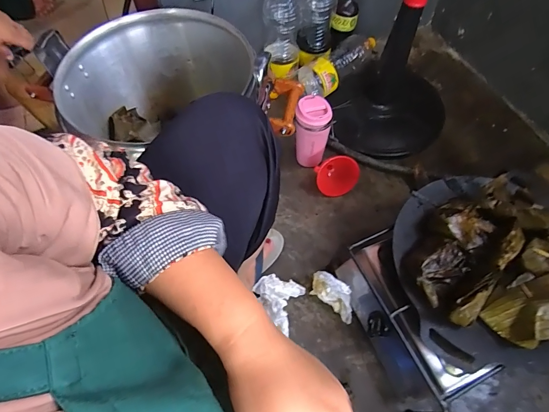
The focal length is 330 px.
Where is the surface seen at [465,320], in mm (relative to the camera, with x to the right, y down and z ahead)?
(306, 183, 530)

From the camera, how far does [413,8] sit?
0.737 meters

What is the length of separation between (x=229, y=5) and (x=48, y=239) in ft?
2.796

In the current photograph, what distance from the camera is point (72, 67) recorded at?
0.648 meters

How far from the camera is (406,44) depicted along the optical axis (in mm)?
842

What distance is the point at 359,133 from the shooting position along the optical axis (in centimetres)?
95.7

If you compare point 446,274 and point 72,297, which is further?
point 446,274

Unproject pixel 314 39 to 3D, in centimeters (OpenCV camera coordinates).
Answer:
(11.8, -49.2, 97.7)

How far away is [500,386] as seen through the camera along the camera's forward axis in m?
0.650

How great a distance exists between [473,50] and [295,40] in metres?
0.592

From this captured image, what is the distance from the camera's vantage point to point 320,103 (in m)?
0.777

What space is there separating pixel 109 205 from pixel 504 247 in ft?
2.037

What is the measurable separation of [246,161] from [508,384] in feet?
2.266

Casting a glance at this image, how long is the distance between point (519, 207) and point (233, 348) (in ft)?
1.892

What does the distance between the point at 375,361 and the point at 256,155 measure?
0.518 meters

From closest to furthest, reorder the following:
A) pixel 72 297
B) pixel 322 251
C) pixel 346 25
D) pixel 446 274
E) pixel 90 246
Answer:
pixel 72 297 < pixel 90 246 < pixel 446 274 < pixel 322 251 < pixel 346 25

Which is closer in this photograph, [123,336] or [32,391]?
[32,391]

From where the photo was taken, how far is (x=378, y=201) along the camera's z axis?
0.855m

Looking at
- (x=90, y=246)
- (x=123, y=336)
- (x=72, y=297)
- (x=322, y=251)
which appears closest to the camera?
(x=72, y=297)

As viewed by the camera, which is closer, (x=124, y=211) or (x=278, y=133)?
(x=124, y=211)

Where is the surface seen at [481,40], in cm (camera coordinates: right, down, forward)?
(65.6, -52.3, 104.7)

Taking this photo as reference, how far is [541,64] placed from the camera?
36.27 inches

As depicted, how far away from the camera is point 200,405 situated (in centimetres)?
21.1
